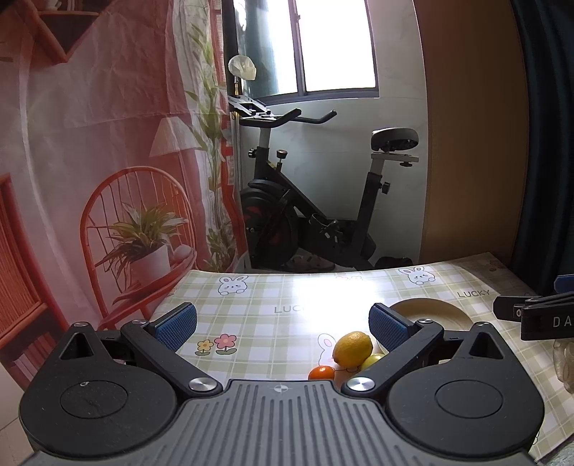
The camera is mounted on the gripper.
Find the checked tablecloth and give the pixel. Write 'can't see it' for anything that's not in the picture.
<251, 308>
